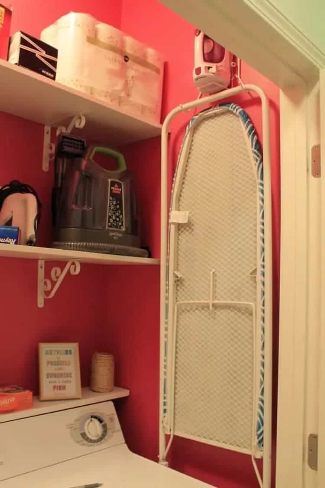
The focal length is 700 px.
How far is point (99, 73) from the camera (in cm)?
252.9
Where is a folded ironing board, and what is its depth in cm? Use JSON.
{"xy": [216, 286], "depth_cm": 243.6}
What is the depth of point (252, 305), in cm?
232.6
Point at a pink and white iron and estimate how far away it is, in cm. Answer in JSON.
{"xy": [211, 65], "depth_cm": 246.1}
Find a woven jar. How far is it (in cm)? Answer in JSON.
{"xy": [102, 372], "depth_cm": 270.0}
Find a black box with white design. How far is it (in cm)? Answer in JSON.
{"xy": [33, 54], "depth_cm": 231.3}
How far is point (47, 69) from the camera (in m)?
2.36
